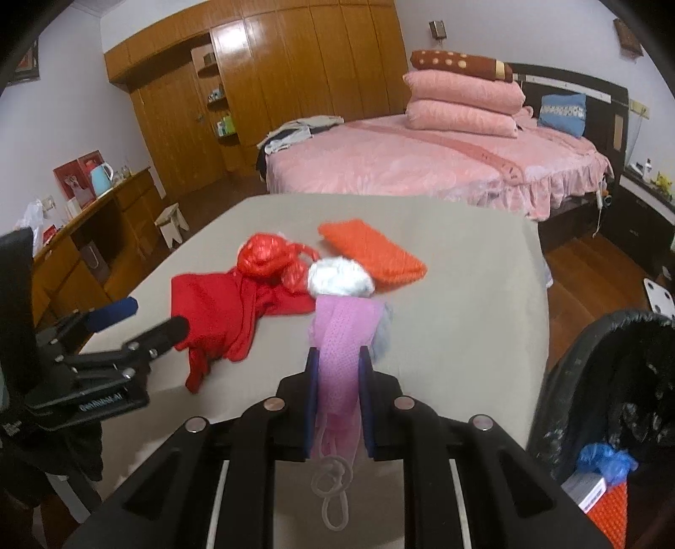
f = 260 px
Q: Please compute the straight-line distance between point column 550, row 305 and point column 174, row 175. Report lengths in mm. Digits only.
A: 4110
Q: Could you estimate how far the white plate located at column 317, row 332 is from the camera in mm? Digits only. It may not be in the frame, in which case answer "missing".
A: missing
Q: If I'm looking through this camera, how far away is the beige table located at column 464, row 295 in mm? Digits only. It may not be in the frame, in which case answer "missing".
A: 225
